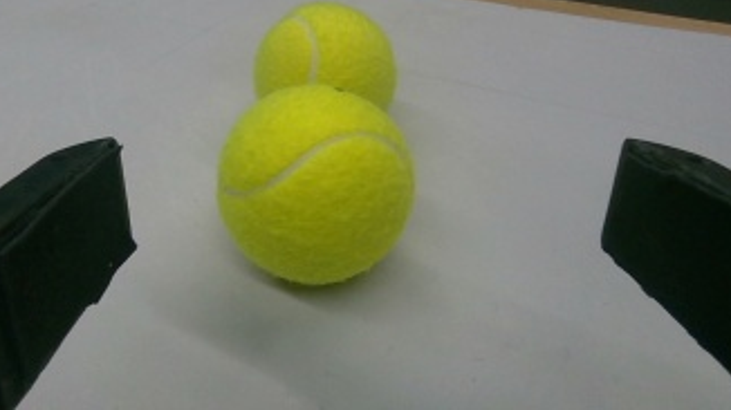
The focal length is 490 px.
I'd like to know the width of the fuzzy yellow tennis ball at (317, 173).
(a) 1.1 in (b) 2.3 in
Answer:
(b)
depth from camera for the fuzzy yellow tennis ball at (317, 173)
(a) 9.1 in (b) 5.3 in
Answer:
(b)
